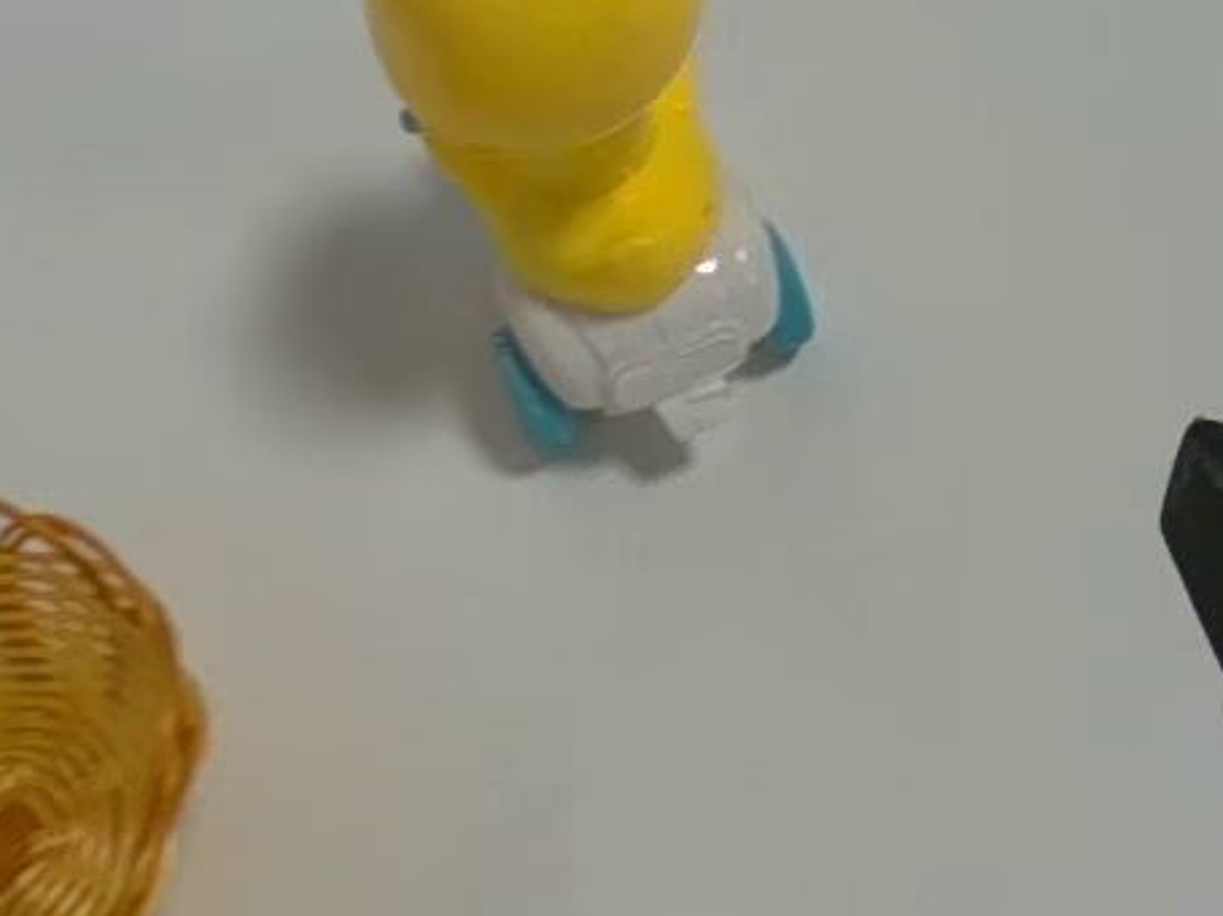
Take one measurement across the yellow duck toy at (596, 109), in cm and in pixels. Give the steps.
Real span ≈ 4.4 cm
Edge pixels: (442, 169), (693, 72)
Span in the image = √((693 − 442)² + (169 − 72)²) = 269 px
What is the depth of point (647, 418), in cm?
34.0
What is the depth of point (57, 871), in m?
0.303
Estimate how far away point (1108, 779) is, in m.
0.288
